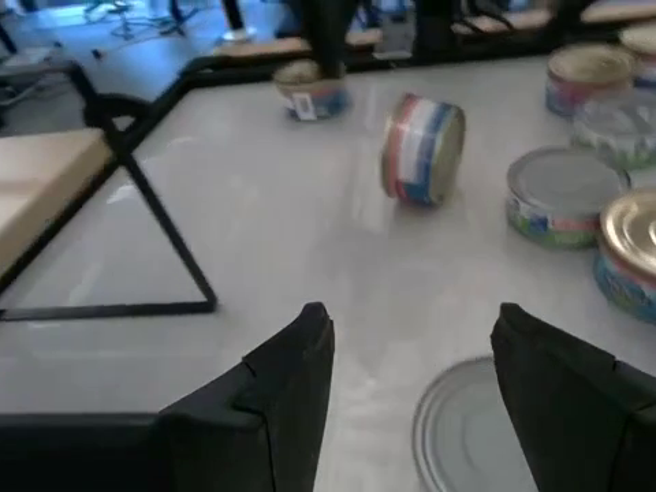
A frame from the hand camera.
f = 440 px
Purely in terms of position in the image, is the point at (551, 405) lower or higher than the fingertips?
Lower
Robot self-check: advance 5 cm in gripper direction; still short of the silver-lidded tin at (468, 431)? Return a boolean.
True
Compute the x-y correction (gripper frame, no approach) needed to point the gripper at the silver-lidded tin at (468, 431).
4.2 cm to the right and 11.9 cm down
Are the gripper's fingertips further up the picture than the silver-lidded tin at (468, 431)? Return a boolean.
True
